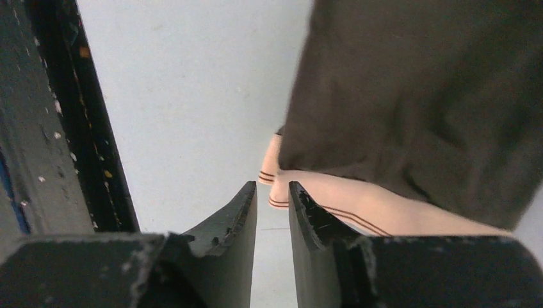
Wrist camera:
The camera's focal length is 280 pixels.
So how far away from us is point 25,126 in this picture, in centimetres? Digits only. 19.6
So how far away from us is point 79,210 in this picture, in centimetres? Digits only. 20.9
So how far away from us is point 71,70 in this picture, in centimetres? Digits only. 18.9
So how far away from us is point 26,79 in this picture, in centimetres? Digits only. 18.9
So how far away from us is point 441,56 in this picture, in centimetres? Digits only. 14.8
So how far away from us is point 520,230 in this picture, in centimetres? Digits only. 17.9
